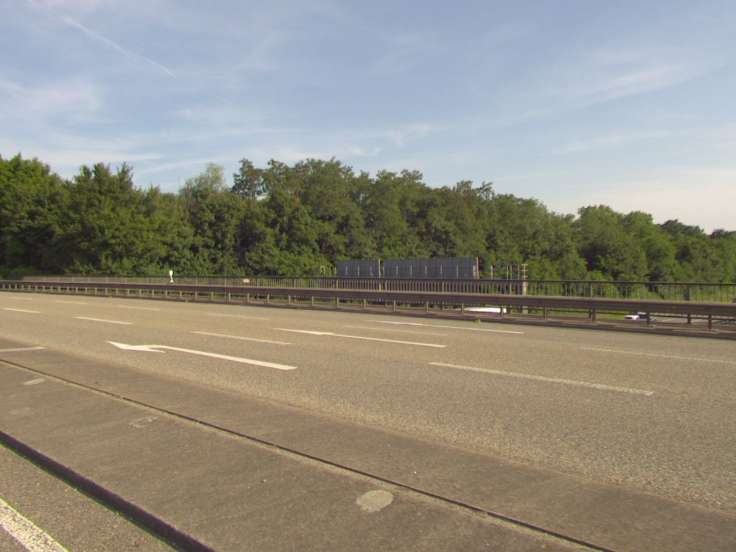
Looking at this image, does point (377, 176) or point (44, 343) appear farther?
point (377, 176)

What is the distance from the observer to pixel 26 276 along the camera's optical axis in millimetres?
49079

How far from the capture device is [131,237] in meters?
44.6

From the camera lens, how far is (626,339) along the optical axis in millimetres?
12937

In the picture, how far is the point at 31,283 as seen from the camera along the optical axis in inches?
1715

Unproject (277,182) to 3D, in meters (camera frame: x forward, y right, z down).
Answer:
(60.08, -9.46, -9.48)

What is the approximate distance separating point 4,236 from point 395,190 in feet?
131

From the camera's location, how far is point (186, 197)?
212ft

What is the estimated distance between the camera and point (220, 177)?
64.0 m

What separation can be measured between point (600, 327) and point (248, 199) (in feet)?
160

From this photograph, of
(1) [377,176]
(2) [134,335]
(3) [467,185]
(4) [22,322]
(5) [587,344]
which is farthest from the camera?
(3) [467,185]

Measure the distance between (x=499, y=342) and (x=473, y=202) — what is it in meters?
67.0

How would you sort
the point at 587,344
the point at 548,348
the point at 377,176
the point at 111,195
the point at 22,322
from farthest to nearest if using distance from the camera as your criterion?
the point at 377,176 → the point at 111,195 → the point at 22,322 → the point at 587,344 → the point at 548,348

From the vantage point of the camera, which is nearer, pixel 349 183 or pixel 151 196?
pixel 151 196

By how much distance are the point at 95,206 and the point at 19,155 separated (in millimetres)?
20241

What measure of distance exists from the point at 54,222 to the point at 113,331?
45452 mm

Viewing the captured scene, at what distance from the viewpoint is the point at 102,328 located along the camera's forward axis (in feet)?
46.9

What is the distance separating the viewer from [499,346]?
11.0 metres

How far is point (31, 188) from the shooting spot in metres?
54.2

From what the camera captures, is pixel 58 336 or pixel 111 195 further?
pixel 111 195

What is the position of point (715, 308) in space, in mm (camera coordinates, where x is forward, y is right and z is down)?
(13292, 7803, 712)

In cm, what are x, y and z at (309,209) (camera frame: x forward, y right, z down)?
(6140, -615, -687)

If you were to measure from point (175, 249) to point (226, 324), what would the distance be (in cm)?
3541
